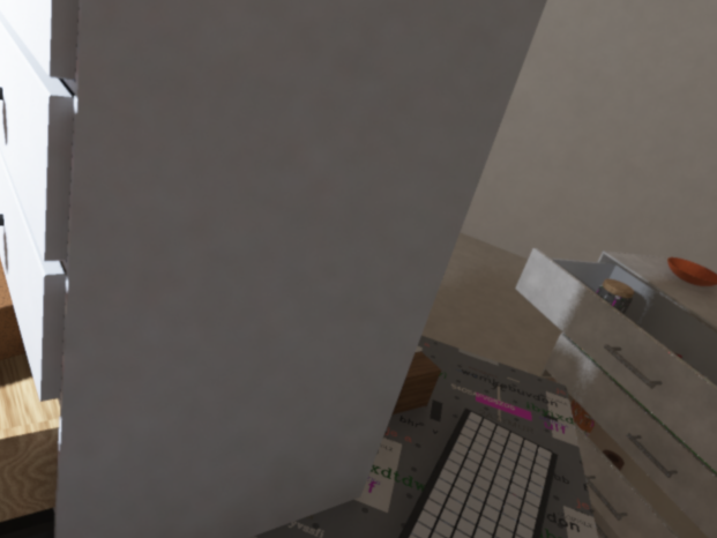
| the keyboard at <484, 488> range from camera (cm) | 67.8 |
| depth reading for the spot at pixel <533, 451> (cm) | 76.5 |
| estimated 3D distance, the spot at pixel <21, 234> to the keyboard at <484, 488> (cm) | 55.4 |
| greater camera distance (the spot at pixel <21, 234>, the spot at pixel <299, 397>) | spot at pixel <299, 397> |
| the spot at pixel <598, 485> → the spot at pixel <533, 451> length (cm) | 85.0 |
